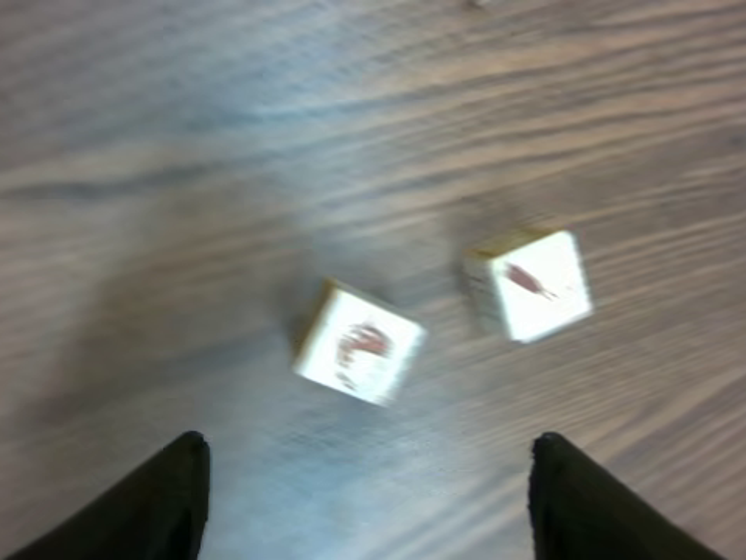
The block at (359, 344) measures 34 mm across.
